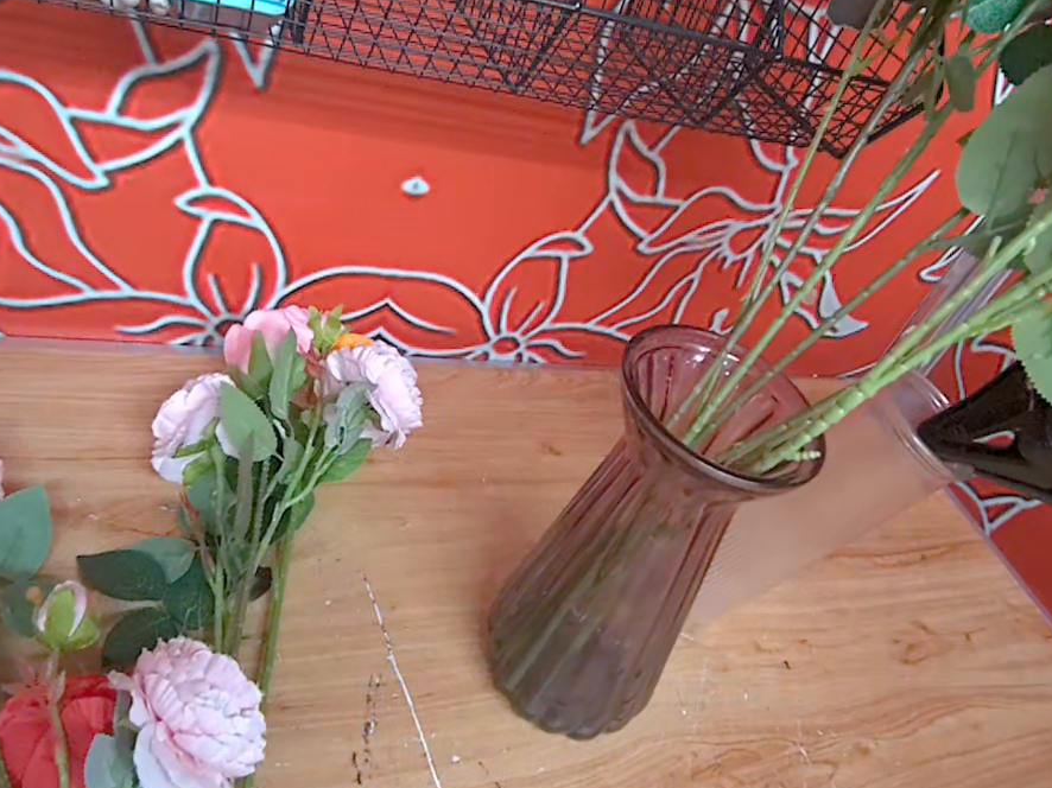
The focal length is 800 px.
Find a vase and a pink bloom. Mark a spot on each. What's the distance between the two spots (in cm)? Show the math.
Vase: at (587, 616), depth ≈ 40.9 cm
Pink bloom: at (198, 720), depth ≈ 33.3 cm
Difference in the image plane ≈ 17.5 cm
Depth difference = 40.9 - 33.3 = 7.6 cm
Distance = √(difference in the image plane² + depth difference²) = √(17.5² + 7.6²) = 19.1 cm
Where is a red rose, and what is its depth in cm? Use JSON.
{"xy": [88, 705], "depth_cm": 34.1}
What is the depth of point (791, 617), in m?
0.578
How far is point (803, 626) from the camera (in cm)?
57.4
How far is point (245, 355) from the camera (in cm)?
51.4
